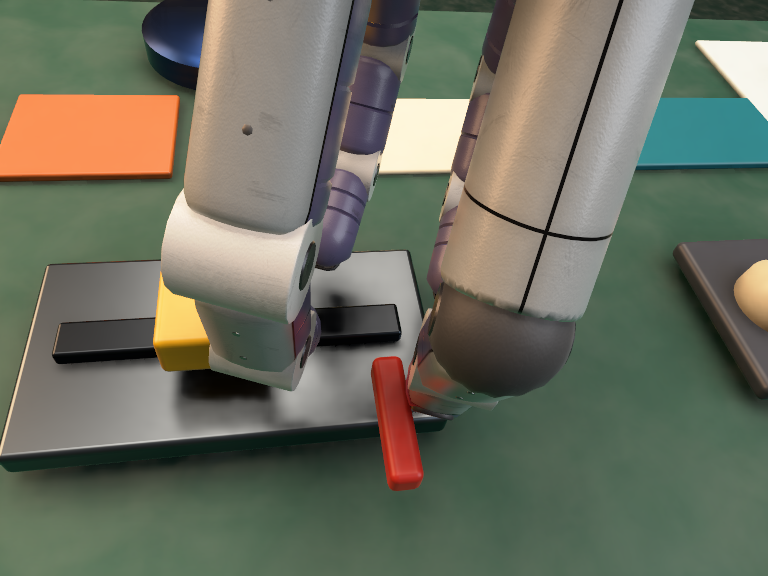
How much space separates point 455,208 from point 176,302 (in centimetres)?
12.1

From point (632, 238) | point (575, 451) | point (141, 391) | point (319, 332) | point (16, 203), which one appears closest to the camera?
point (319, 332)

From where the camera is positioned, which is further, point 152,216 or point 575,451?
point 152,216

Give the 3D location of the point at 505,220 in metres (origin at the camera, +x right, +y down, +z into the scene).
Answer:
(0.023, -0.013, 0.109)

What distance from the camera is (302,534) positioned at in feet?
0.781

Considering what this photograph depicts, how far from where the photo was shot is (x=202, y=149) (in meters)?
0.116

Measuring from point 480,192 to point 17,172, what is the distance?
12.78 inches

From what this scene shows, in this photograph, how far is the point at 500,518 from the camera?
0.250 metres

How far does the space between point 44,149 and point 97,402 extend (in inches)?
7.52

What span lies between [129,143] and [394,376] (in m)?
0.247

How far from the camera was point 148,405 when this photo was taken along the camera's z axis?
0.243 metres

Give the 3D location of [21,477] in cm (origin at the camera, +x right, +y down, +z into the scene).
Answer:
(-14.8, 7.7, 24.0)

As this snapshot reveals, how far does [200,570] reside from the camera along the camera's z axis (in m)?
0.226

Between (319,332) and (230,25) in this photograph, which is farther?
(319,332)

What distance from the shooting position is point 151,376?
25.1 cm

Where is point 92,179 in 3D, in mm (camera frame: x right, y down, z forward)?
(-172, -64, 347)

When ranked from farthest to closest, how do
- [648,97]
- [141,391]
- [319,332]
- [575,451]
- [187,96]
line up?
[187,96] > [575,451] > [141,391] > [319,332] > [648,97]

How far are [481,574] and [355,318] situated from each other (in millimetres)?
119

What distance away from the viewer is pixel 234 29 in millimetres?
108

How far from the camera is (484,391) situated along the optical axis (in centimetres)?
12.2

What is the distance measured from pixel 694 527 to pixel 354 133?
0.739 ft

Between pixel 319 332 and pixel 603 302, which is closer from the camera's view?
pixel 319 332

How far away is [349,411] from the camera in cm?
25.1
